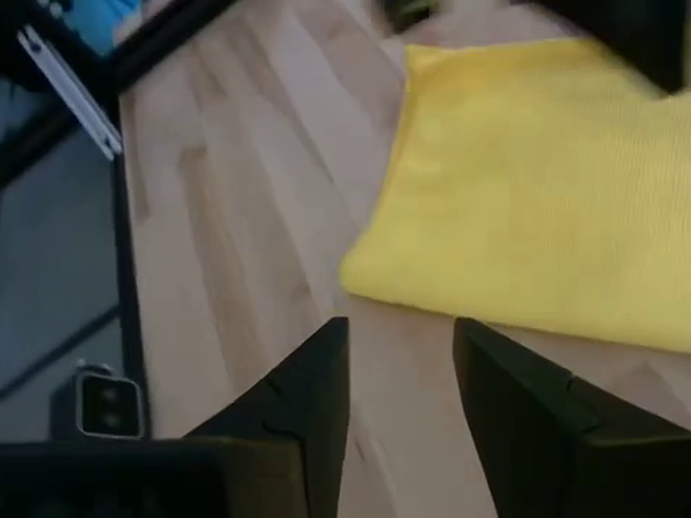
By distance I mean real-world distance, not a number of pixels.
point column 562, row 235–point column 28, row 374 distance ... 211.7 cm
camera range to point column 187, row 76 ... 52.2 cm
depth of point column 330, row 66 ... 40.6 cm
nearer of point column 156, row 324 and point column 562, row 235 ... point column 562, row 235
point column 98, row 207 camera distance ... 51.1 cm
